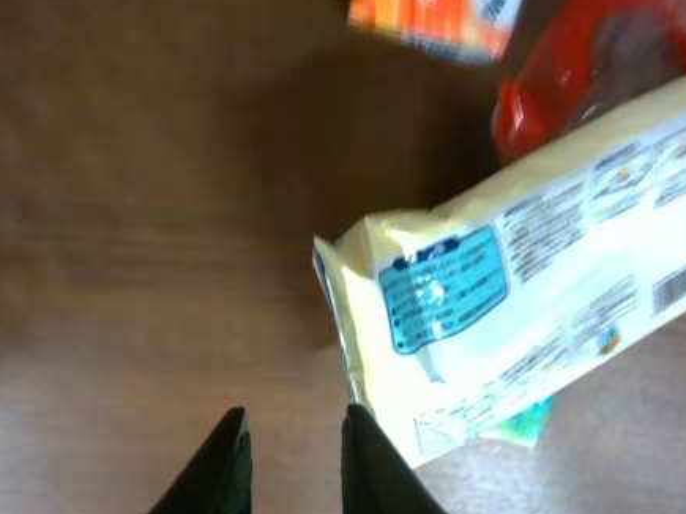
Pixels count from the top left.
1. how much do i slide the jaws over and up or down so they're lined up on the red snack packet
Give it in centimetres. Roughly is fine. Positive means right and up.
(16, 7)
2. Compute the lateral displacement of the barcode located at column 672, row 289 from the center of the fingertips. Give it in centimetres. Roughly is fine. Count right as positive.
19
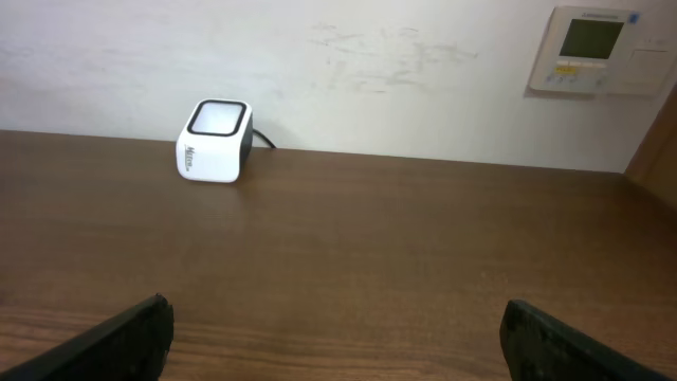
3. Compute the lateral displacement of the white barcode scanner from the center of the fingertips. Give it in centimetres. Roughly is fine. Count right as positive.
-17
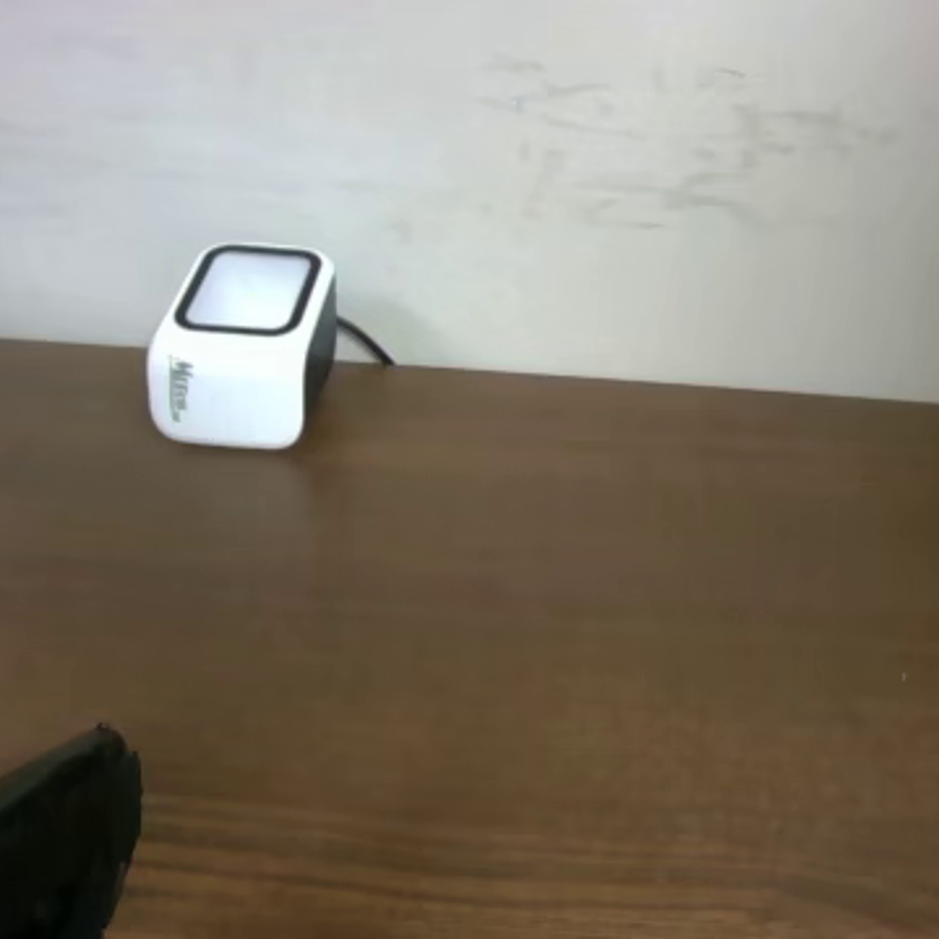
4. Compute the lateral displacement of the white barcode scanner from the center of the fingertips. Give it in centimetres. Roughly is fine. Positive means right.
-17
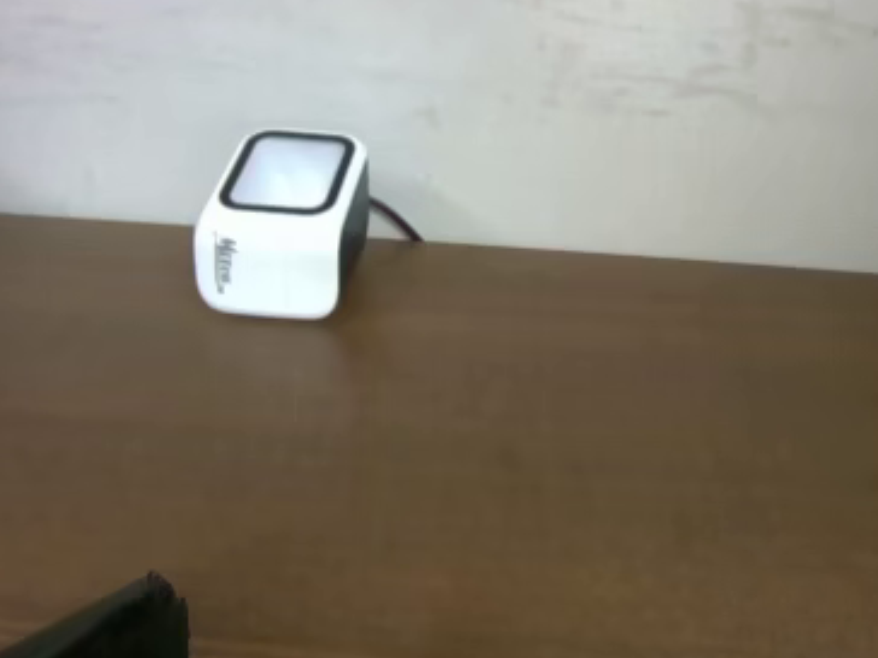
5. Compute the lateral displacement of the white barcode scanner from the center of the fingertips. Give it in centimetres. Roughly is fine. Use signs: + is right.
-17
